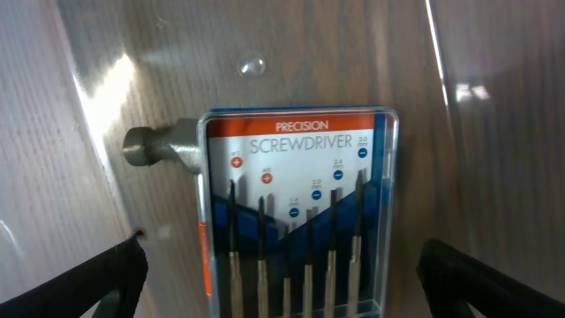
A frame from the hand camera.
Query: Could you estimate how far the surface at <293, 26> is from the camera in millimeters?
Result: It's about 125 mm away.
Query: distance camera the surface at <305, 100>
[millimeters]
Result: Its depth is about 130 mm.
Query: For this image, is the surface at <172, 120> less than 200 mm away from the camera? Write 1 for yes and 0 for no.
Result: 1
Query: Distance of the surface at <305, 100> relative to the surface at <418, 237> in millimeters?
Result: Somewhere around 87 mm.
